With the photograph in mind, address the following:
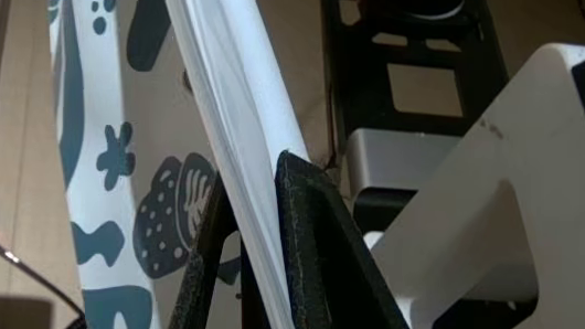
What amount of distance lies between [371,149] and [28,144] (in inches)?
31.32

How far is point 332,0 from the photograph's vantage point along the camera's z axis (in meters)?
0.628

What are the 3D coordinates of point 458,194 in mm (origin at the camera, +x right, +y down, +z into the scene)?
(81, 16, 370)

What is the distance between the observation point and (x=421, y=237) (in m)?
0.410

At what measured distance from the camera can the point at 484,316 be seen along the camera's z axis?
50.4 centimetres

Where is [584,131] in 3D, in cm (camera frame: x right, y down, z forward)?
(10.5, -1.1, 27.6)

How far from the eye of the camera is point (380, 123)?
1.830 ft

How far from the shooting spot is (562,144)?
287 mm

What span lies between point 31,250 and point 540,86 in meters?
0.900

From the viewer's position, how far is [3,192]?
1089 millimetres

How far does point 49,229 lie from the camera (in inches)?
42.15

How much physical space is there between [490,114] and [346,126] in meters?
0.214

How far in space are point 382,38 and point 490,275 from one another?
0.810ft

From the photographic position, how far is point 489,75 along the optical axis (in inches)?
24.65

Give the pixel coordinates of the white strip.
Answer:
(265, 252)
